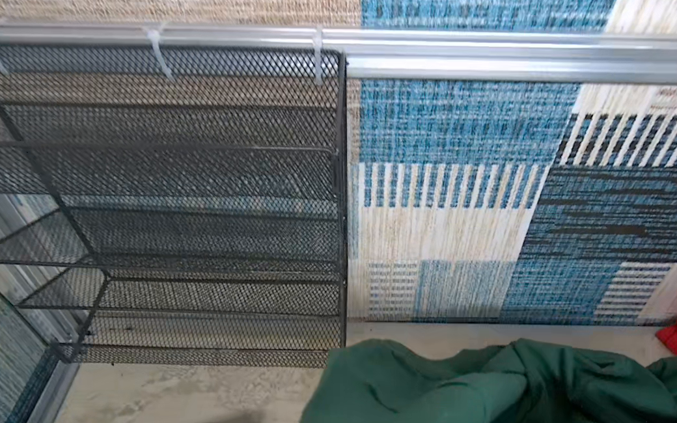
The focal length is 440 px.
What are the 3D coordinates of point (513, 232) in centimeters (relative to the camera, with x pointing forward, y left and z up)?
(54.3, -22.3, -2.6)

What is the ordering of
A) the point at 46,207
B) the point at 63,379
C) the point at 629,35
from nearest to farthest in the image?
1. the point at 629,35
2. the point at 46,207
3. the point at 63,379

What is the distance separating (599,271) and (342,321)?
1.182 ft

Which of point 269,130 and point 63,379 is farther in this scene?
point 63,379

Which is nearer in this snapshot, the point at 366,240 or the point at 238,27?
the point at 238,27

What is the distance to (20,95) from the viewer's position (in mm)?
417

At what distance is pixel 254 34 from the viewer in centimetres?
37.6

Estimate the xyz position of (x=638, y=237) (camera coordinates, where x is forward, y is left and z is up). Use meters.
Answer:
(0.538, -0.386, -0.033)

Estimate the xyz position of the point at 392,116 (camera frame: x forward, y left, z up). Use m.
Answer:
(0.456, -0.057, 0.089)

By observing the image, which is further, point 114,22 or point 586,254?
point 586,254

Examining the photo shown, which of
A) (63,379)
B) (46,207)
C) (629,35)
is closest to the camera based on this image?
(629,35)

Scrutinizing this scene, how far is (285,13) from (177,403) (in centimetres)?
45.2

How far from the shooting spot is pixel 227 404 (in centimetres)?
55.2

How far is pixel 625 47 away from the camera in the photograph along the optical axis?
35.7 centimetres

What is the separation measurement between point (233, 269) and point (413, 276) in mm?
241

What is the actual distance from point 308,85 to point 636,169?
0.374m

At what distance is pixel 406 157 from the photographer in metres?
0.485

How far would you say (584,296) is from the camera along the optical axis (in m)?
0.605

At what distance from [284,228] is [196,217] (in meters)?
0.103

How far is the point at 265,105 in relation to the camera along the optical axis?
41.1cm

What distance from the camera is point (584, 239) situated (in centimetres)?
54.5

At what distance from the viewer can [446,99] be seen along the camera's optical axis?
43.8 cm

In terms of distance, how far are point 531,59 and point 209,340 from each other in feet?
1.630
